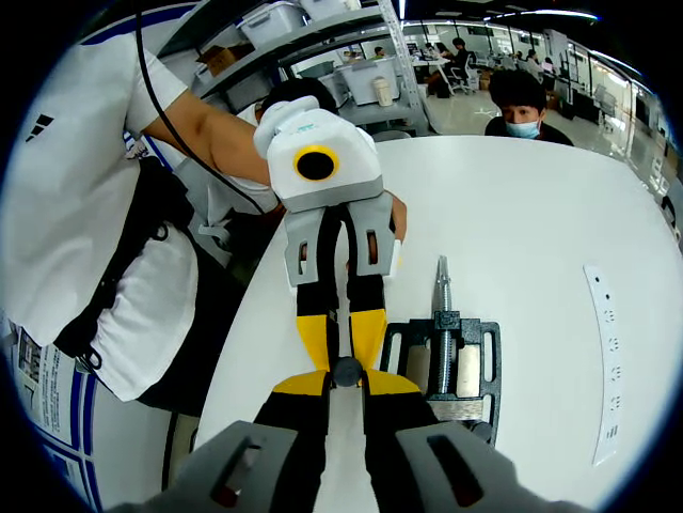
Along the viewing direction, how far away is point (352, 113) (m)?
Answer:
It's about 0.981 meters away.
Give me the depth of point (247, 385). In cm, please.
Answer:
Maybe 26.7 centimeters.
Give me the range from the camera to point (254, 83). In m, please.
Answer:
That's 1.423 meters.
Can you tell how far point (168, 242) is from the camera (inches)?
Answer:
11.5 inches, roughly.
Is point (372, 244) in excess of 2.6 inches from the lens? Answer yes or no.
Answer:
Yes.
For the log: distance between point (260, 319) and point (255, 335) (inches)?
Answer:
1.1 inches or so.
